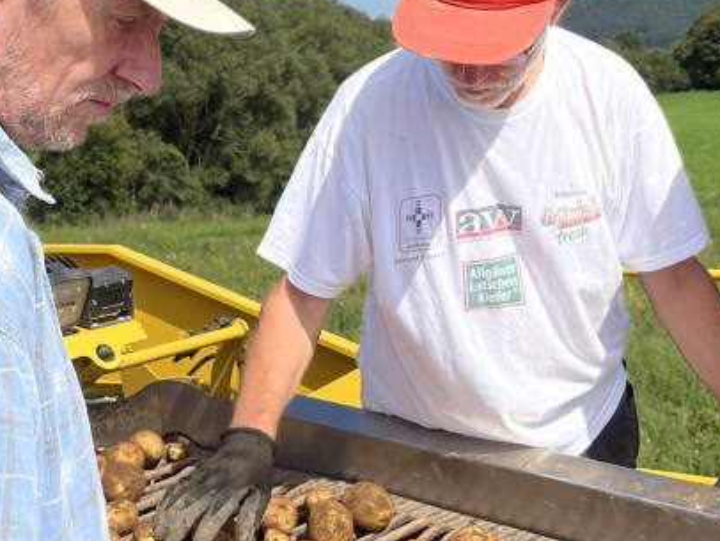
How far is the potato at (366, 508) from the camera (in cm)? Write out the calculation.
Edge pixels: (342, 503), (395, 503)
Physical span ≈ 11.5 cm
Span in the image = 395 − 342 = 53 px
Focal length ≈ 1240 px
Depth = focal length × physical span ÷ span in the image = 1240 × 11.5 ÷ 53 = 269.1 cm
